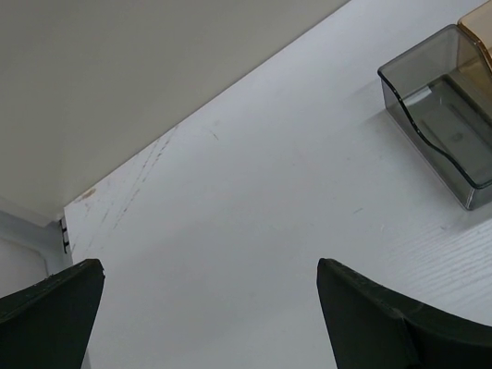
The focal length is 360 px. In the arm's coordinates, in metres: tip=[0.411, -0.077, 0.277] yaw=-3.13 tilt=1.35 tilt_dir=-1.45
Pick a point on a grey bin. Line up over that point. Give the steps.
Grey bin: pixel (449, 120)
Spot straight below the gripper: (334, 341)
Offset right in the image ≈ 0.152 m
Offset up in the image ≈ 0.211 m
Image right, in the arm's axes = (cos(yaw), sin(yaw)) = (cos(-3.13), sin(-3.13)) = (-1.000, -0.012)
Image up, in the arm's axes = (-sin(yaw), cos(yaw)) = (0.012, -1.000)
Move = offset right × image right + offset up × image up = 0.152 × (-1.000, -0.012) + 0.211 × (0.012, -1.000) = (-0.149, -0.213) m
Target = tip + move = (0.411, -0.077) + (-0.149, -0.213) = (0.262, -0.290) m
Length of the move = √((-0.149)² + (-0.213)²) = 0.260 m
Already lined up (within 0.02 m)? 0.260 ≥ 0.02, so no
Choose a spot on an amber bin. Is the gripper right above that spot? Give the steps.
Amber bin: pixel (491, 27)
Spot straight below the gripper: (334, 341)
Offset right in the image ≈ 0.203 m
Offset up in the image ≈ 0.282 m
Image right, in the arm's axes = (cos(yaw), sin(yaw)) = (cos(-3.13), sin(-3.13)) = (-1.000, -0.012)
Image up, in the arm's axes = (-sin(yaw), cos(yaw)) = (0.012, -1.000)
Move = offset right × image right + offset up × image up = 0.203 × (-1.000, -0.012) + 0.282 × (0.012, -1.000) = (-0.200, -0.284) m
Target = tip + move = (0.411, -0.077) + (-0.200, -0.284) = (0.211, -0.361) m
Length of the move = √((-0.200)² + (-0.284)²) = 0.347 m
Lined up (within 0.02 m)? 0.347 ≥ 0.02, so no
